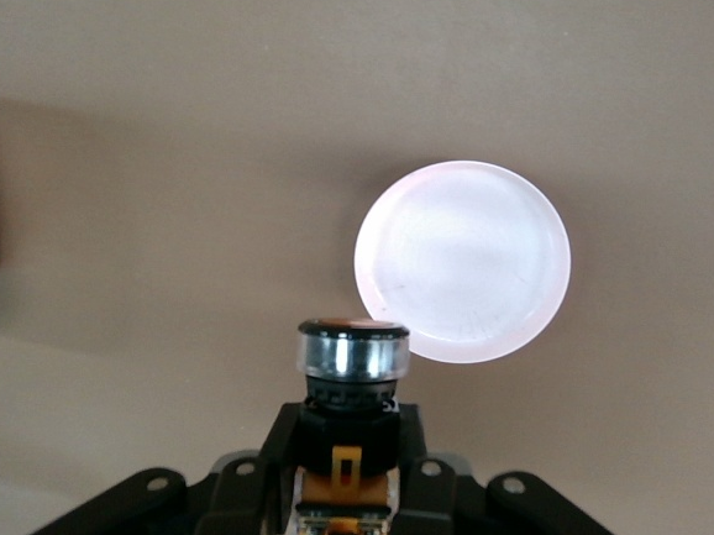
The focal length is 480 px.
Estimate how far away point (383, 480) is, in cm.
13.3
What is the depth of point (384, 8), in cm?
37.8
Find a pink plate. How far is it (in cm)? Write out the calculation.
Location: (462, 261)
Opposite edges: (385, 192), (542, 329)
Size in the image = sqrt((542 - 385)^2 + (329 - 192)^2) = 208 px
Physical size ≈ 18.5 cm
Depth = focal length * physical size / size in the image = 480 * 18.5 / 208 = 42.7 cm
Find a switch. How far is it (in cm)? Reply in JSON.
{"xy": [352, 388], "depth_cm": 13.7}
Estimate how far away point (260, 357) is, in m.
0.493
